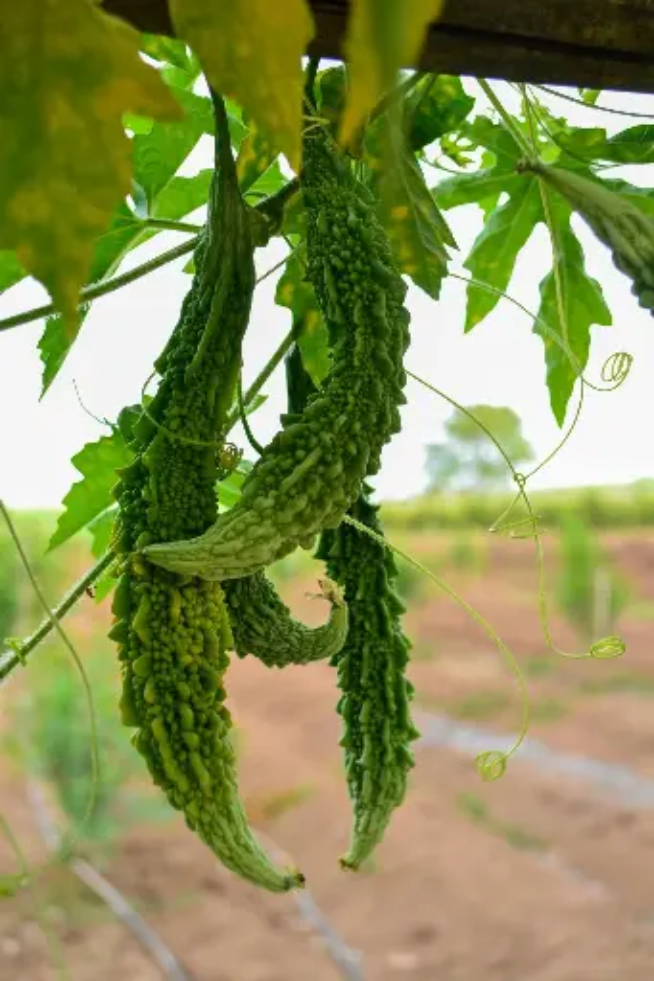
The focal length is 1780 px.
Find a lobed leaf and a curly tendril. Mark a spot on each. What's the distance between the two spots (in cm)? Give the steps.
Lobed leaf: pixel (572, 309), depth ≈ 70.5 cm
Curly tendril: pixel (534, 527), depth ≈ 64.4 cm
Difference across the image ≈ 8.8 cm
Depth difference = 70.5 − 64.4 = 6.1 cm
Distance = √(difference across the image² + depth difference²) = √(8.8² + 6.1²) = 10.7 cm
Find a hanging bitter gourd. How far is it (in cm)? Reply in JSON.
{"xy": [179, 508], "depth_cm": 51.9}
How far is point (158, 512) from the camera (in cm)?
51.6
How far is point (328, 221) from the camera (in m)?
0.517
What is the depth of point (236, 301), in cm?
51.9
